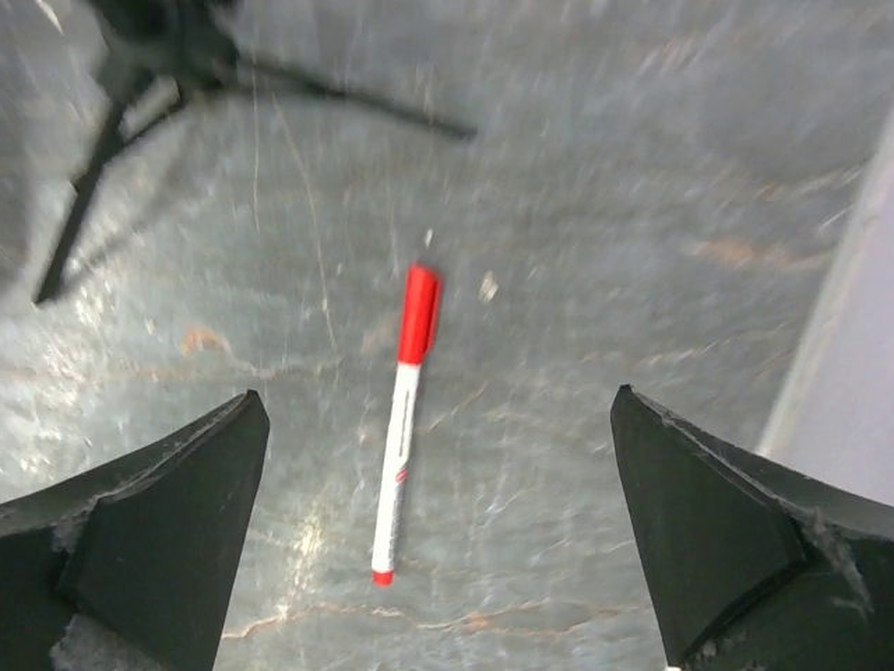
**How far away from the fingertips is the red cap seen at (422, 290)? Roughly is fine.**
124 millimeters

